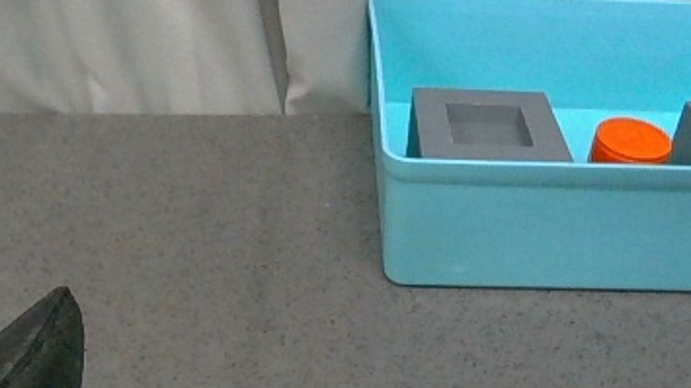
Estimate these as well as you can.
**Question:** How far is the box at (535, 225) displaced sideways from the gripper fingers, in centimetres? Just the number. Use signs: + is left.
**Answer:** -11.1

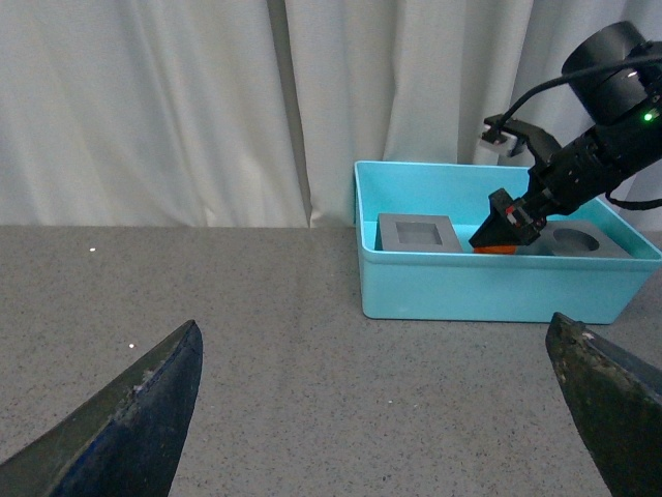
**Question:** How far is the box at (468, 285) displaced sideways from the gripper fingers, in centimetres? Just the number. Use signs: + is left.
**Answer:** -13.8

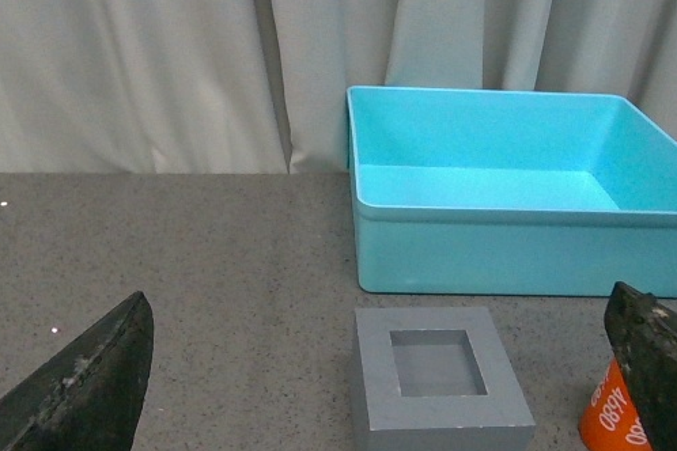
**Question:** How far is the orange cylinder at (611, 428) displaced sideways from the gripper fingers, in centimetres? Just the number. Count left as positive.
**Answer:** -17.4

